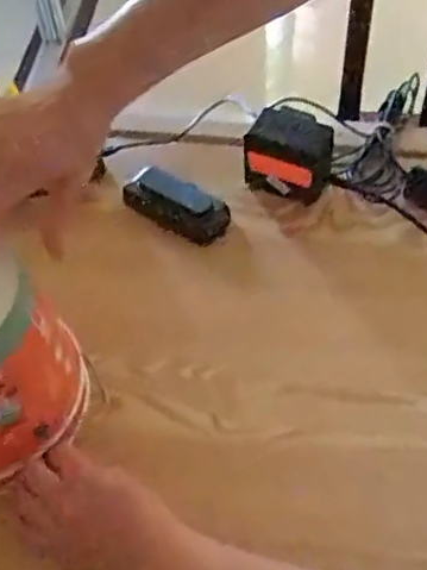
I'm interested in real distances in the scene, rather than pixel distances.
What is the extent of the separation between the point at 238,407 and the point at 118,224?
21.9 centimetres

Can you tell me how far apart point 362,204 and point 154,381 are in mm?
274

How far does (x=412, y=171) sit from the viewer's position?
71.8cm

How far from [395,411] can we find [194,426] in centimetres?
16.6

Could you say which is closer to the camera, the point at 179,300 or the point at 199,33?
the point at 199,33

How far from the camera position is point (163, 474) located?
569mm

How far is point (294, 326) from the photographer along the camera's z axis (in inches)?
25.15

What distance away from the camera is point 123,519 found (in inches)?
21.66

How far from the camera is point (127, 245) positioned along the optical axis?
681 millimetres

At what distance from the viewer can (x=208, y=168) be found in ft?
2.430

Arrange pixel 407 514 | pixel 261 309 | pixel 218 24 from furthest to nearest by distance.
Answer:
pixel 261 309
pixel 407 514
pixel 218 24

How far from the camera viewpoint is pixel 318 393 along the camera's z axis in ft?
1.974

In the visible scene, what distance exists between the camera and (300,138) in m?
0.704

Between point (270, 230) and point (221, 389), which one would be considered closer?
point (221, 389)

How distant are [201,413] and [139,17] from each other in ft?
1.009

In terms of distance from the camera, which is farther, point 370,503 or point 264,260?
point 264,260

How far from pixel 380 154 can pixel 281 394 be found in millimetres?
285

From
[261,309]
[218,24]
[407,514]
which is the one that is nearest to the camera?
[218,24]

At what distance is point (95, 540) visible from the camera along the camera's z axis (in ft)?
1.774

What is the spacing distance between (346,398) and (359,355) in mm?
42

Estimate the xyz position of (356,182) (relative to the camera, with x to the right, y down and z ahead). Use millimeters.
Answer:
(143, -102, 716)

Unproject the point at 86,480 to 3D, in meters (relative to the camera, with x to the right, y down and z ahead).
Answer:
(-0.097, 0.150, 0.558)

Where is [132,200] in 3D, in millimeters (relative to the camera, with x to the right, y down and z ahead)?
(-80, -83, 715)
